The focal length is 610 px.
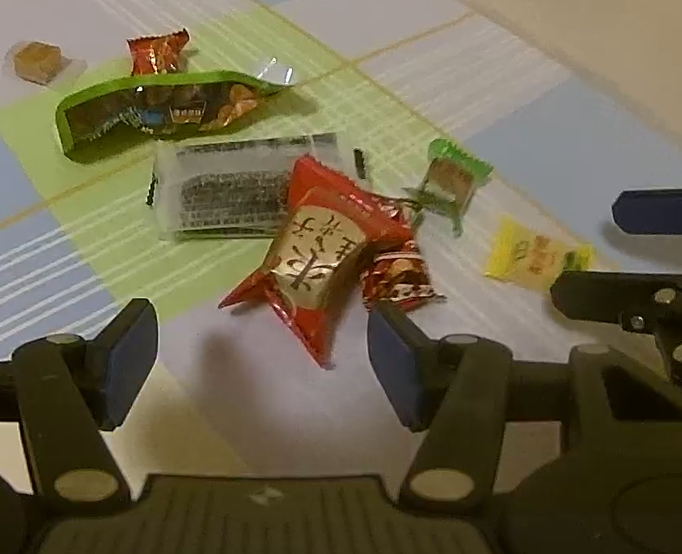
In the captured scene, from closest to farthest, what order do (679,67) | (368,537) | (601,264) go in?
(368,537), (601,264), (679,67)

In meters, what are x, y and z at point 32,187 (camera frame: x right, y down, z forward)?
(-0.133, -0.035, 0.237)

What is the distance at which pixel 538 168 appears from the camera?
0.29 metres

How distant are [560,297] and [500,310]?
0.03 metres

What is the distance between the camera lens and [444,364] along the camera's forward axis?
4.27 inches

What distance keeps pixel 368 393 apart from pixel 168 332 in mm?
74

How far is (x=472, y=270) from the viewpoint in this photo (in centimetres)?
25.0

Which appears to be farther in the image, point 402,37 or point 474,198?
point 402,37

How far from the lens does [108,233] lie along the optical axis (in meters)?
0.23

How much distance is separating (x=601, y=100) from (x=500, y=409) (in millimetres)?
308

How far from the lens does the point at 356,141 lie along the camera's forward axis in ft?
0.93

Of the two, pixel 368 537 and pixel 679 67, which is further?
pixel 679 67

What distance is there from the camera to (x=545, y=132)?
0.31m

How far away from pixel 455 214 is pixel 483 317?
0.05 m

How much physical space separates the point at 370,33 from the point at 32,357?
29.8 centimetres

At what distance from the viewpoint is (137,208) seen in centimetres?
24.1

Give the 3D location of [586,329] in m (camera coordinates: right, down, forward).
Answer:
(0.103, 0.025, 0.241)

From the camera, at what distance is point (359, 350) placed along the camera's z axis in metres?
0.22

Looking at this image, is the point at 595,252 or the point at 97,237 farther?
the point at 595,252

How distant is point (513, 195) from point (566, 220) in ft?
0.10

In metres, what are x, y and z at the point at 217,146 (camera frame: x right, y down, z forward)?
(-0.050, -0.053, 0.238)

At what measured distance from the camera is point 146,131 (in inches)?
9.97

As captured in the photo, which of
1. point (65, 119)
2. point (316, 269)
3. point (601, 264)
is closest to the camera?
point (316, 269)
